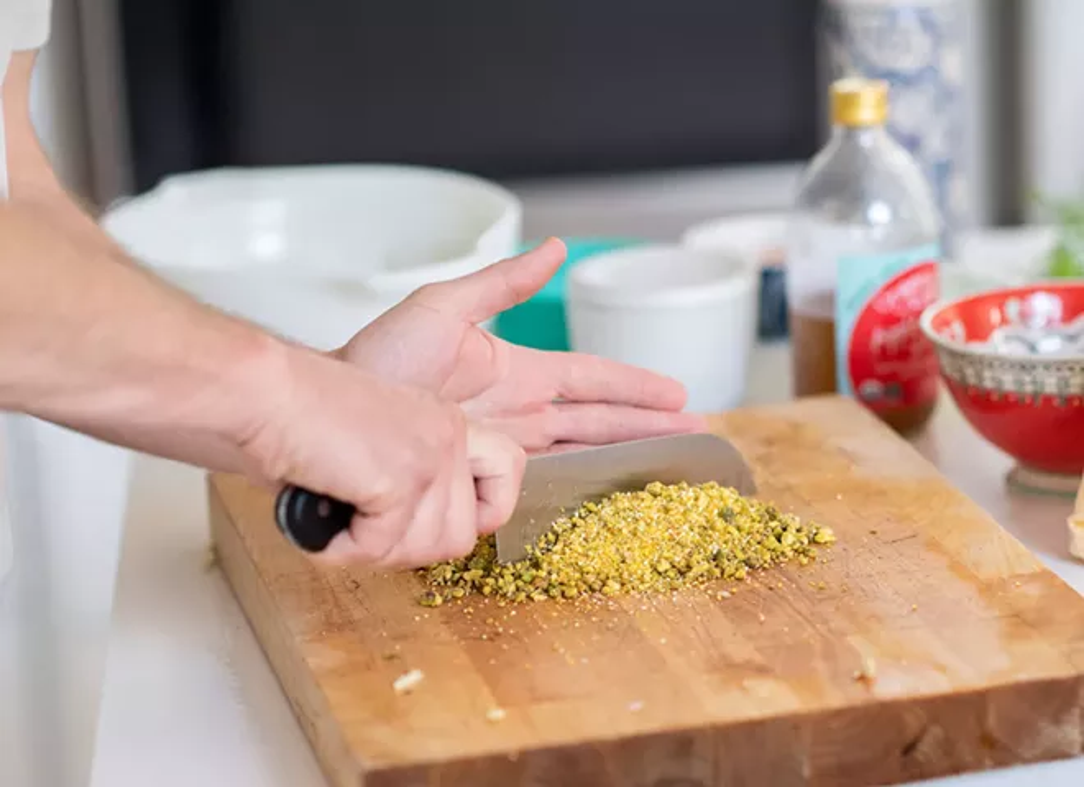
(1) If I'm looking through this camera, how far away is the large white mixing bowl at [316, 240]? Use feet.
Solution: 6.1 ft from the camera.
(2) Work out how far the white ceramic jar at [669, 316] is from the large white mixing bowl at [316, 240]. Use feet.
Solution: The distance is about 1.1 ft.
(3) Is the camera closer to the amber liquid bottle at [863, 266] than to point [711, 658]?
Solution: nope
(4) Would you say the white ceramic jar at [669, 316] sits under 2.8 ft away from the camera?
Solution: nope
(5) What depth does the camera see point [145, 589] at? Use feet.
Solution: Depth: 4.9 ft.
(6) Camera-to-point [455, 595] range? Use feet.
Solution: The depth is 4.5 ft.
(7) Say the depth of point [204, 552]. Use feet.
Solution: That's 5.1 ft.
